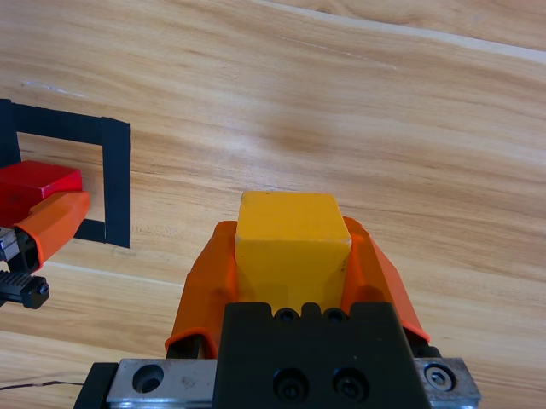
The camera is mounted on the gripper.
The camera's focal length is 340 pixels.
Which one is closer up, the yellow cube @ column 293, row 234 or the red cube @ column 34, row 181? The yellow cube.
Looking at this photo, what's the depth of the tape square @ column 114, row 183? 24.9 cm.
The surface at column 239, row 140 is it farther from camera than the surface at column 15, row 296? Write 1 for yes and 0 for no. 1
Tell me the distance from the viewpoint to the surface at column 362, row 273. 10.8 cm.
If I drew a straight line from the tape square @ column 114, row 183 to the red cube @ column 34, row 181, how long would it be? 5.2 cm.
Range to the surface at column 60, row 174? 22.2 cm.
Camera-to-surface at column 272, row 95 range? 21.8 cm.
